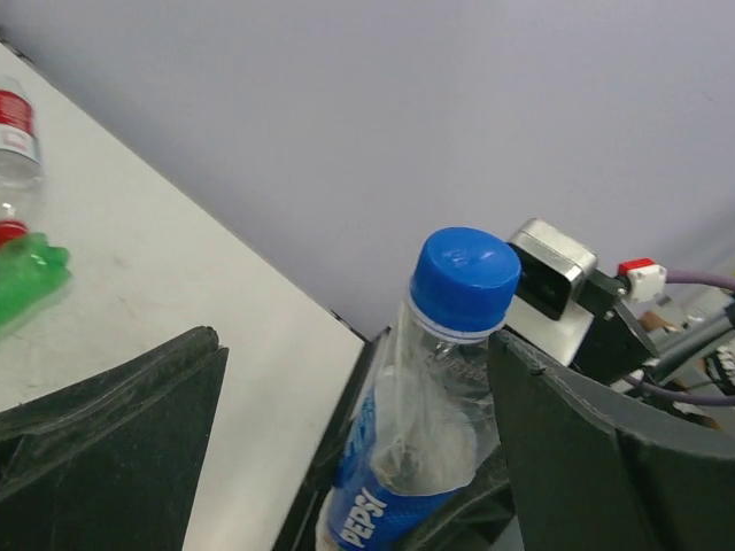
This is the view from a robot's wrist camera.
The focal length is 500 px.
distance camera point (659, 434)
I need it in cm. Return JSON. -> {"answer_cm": 7.2}
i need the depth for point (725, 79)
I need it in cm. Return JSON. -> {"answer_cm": 60.0}
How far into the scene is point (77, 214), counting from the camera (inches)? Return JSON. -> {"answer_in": 23.1}
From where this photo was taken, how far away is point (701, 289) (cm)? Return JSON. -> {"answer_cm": 71.3}
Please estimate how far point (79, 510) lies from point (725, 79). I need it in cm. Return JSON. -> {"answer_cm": 76.2}
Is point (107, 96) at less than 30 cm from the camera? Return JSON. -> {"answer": false}
